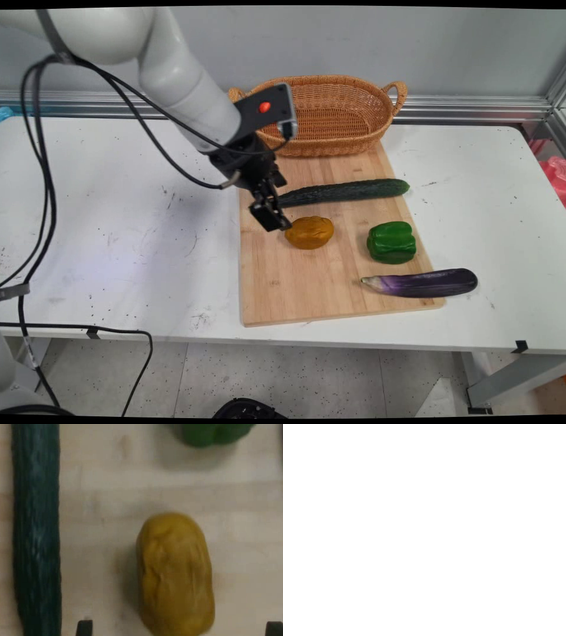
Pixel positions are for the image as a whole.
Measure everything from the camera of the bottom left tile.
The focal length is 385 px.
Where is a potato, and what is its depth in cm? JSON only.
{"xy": [175, 578], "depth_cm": 25.5}
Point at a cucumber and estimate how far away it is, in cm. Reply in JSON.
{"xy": [36, 530], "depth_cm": 28.1}
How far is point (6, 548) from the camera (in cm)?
31.8
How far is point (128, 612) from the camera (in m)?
0.303
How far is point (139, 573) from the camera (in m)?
0.268
